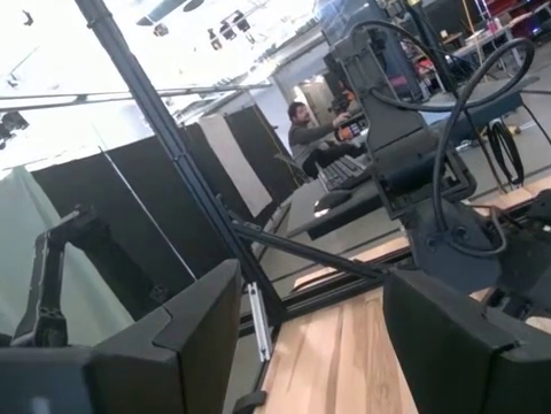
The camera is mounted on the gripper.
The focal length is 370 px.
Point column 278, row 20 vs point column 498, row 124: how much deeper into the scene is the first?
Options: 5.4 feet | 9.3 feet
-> 9.3 feet
